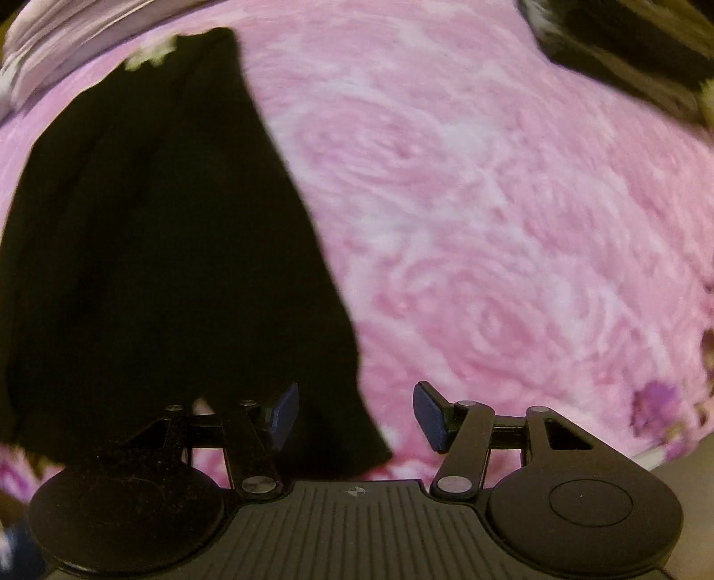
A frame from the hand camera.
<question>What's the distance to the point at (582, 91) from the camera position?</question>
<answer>334 mm.</answer>
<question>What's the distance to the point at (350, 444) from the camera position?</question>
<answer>225 mm.</answer>
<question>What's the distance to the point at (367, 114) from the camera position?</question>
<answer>322 mm.</answer>
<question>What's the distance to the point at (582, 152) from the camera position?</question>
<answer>297 mm.</answer>
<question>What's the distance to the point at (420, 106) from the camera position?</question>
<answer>323 mm.</answer>
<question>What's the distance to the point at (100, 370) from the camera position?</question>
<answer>235 mm.</answer>
